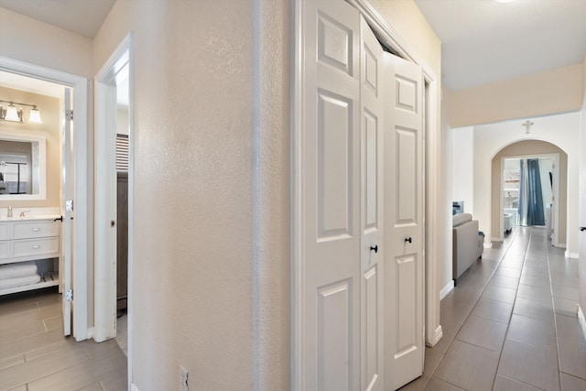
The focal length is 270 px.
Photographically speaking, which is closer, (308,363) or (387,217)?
(308,363)

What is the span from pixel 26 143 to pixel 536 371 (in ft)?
17.9

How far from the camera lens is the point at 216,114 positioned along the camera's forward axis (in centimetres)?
99

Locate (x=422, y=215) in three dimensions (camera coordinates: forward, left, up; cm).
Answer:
(184, -89, -14)

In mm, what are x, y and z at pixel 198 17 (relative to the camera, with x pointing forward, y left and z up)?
(1083, 383, 718)

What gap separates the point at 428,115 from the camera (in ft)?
6.80

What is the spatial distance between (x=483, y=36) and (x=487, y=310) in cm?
263

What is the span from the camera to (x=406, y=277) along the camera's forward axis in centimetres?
171

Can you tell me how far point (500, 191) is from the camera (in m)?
6.92

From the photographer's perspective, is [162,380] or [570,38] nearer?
[162,380]

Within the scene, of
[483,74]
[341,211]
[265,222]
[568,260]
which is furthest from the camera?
[568,260]

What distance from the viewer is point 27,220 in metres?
2.98

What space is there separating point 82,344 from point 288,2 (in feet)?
9.17

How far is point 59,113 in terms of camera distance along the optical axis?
3.49 m

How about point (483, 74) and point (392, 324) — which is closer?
point (392, 324)

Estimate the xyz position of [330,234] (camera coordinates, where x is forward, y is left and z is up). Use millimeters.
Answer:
(1072, -148, -158)

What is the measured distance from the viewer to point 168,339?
1261 millimetres

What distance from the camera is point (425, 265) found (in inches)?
82.8

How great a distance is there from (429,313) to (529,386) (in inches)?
25.7

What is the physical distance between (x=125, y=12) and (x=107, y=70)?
1.61 ft

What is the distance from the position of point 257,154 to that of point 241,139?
95 mm

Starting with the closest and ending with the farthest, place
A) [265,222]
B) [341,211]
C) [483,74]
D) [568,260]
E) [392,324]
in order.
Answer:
[265,222], [341,211], [392,324], [483,74], [568,260]

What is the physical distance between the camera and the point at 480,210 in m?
6.53
